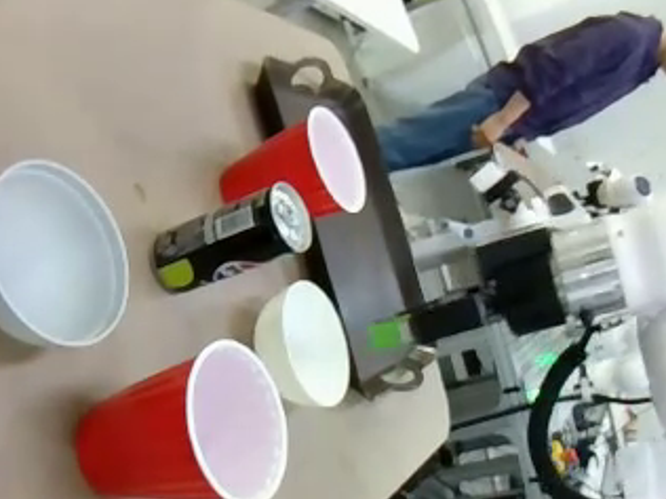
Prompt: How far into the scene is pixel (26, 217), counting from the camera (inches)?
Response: 17.4 inches

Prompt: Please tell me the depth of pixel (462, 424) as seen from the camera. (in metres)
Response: 2.764 metres

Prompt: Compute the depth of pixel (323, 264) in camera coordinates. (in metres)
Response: 0.819 metres

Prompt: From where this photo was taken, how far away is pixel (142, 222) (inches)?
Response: 22.9 inches

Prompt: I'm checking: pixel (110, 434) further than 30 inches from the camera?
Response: No

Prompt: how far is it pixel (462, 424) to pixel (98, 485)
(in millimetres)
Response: 2454 millimetres

